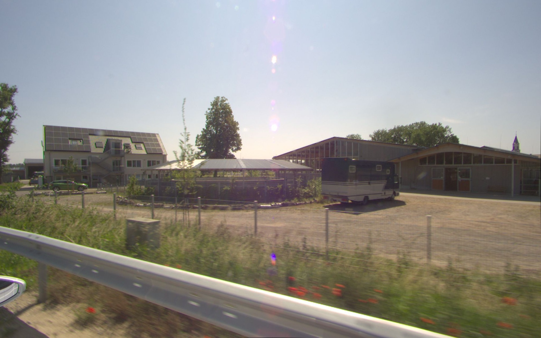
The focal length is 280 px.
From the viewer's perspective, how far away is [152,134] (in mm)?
60170

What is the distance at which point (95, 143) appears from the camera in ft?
167

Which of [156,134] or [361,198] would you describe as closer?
[361,198]

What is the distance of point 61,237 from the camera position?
6.81 meters

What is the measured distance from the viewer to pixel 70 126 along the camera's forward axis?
168 feet

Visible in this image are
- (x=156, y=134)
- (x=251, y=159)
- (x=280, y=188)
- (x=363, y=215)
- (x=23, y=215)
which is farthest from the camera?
(x=156, y=134)

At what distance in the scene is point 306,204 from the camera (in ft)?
74.4

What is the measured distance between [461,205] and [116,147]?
58.5 meters

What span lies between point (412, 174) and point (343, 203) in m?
17.8

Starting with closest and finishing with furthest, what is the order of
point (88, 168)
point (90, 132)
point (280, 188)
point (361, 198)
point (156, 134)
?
point (361, 198) < point (280, 188) < point (88, 168) < point (90, 132) < point (156, 134)

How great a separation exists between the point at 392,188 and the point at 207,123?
103ft

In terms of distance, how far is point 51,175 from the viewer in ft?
150

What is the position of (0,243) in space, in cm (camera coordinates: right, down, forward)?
(-382, 94, 390)

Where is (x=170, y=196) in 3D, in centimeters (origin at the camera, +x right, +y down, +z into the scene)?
(-893, 191, 2458)

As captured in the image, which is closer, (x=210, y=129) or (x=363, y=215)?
(x=363, y=215)

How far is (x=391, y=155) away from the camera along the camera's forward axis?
3831 centimetres

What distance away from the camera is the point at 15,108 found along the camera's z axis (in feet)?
163

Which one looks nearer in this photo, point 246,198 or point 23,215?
point 23,215

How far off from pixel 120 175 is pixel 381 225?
51.0 metres

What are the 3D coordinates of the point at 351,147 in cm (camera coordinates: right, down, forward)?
(1473, -464, 5058)

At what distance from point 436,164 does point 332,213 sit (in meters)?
31.2

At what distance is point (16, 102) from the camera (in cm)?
4958

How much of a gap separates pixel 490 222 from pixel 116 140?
55.3 metres
